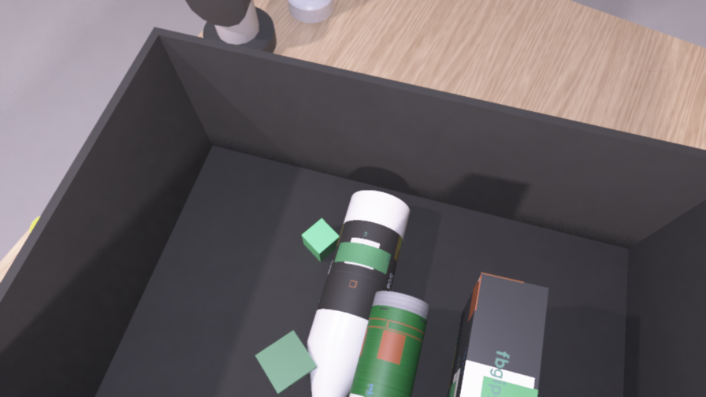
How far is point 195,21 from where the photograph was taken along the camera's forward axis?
164.1cm

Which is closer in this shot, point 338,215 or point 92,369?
point 92,369

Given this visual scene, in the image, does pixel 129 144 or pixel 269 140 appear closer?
pixel 129 144

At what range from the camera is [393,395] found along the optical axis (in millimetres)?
453

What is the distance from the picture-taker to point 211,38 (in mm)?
740

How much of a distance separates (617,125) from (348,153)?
1.370 feet

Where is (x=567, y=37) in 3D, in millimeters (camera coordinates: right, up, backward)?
(352, 264, -792)

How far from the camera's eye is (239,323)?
23.08 inches

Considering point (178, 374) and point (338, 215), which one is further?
point (338, 215)

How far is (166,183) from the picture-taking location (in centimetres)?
59.0

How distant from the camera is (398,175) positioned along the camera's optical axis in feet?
2.043

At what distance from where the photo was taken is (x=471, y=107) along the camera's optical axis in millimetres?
465

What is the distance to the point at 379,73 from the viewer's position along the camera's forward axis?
75.8 centimetres

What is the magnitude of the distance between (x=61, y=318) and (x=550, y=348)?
529 millimetres

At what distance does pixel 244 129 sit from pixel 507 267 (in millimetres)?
383

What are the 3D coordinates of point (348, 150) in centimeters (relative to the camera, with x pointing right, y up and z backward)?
(-0.5, 6.0, -60.0)

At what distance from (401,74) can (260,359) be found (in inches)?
18.66
